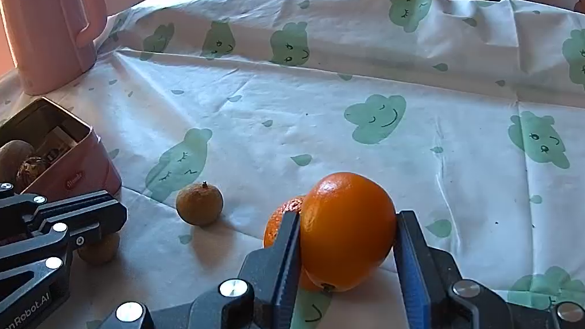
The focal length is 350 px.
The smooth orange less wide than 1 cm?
No
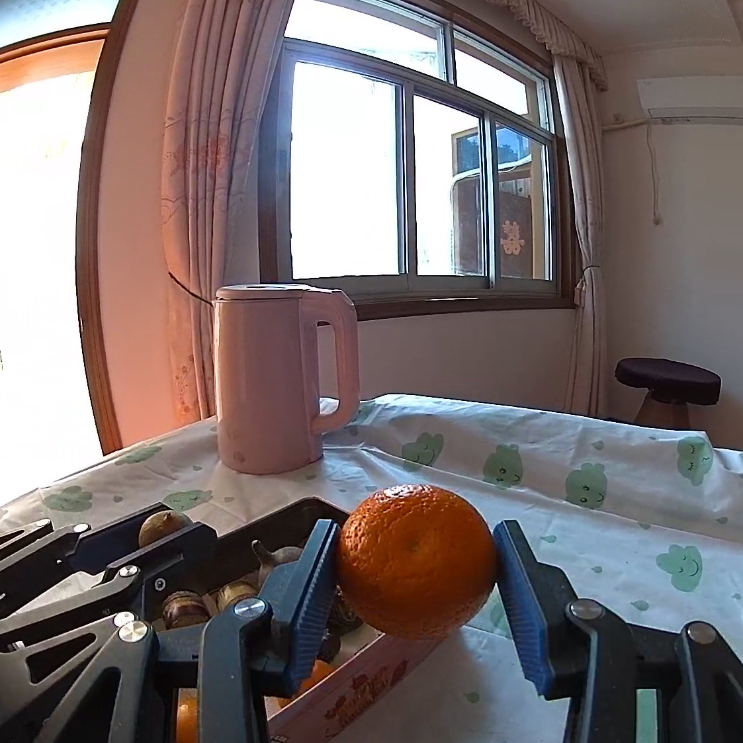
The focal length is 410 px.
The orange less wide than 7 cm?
Yes
